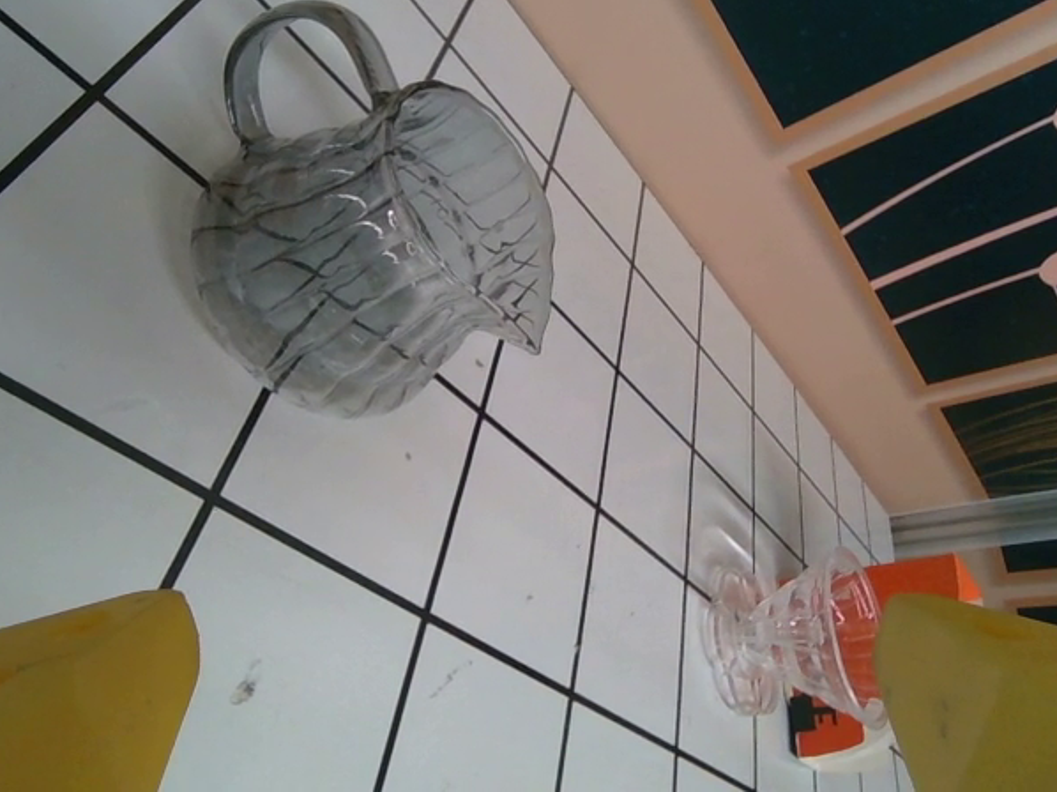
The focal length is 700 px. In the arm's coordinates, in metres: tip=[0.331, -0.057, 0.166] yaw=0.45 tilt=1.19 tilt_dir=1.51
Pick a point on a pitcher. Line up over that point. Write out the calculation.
Pitcher: pixel (354, 248)
Where the gripper would land: (67, 676)
Gap right in the image ≈ 0.019 m
Gap up in the image ≈ 0.116 m
Image right, in the arm's axes = (cos(yaw), sin(yaw)) = (cos(0.45), sin(0.45)) = (0.900, 0.435)
Image up, in the arm's axes = (-sin(yaw), cos(yaw)) = (-0.435, 0.900)
Move = gap right · image right + gap up · image up = 0.019 · (0.900, 0.435) + 0.116 · (-0.435, 0.900) = (-0.033, 0.113) m
New position = tip + move = (0.331, -0.057) + (-0.033, 0.113) = (0.298, 0.056) m
Distance to move = √((-0.033)² + 0.113²) = 0.118 m
Lined up before the move (within 0.02 m)? 0.118 ≥ 0.02, so no
